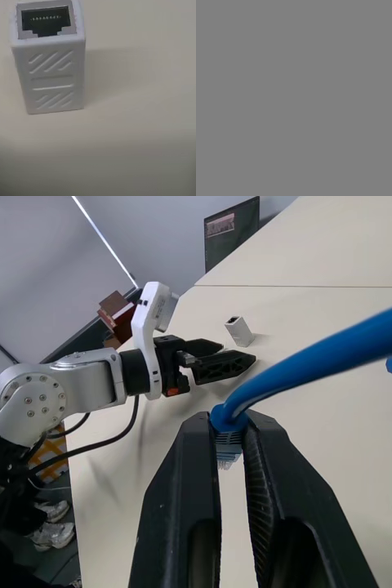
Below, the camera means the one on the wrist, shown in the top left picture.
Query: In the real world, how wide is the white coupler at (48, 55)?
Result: 18 millimetres
